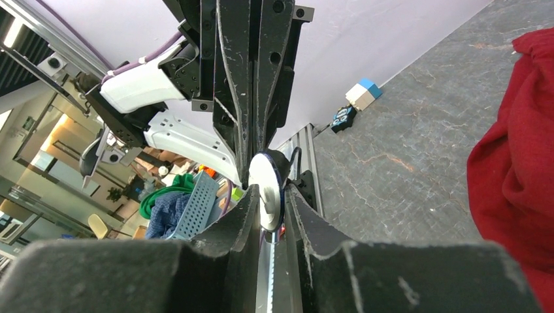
> Suppose two grippers wait at opposite side edges of the image. Which one, right or left, has the shorter reach to the red garment at pixel (522, 162)?
Right.
> For the quickest grab of the red garment at pixel (522, 162), should the gripper parked at the left or right edge of the picture be used?
Right.
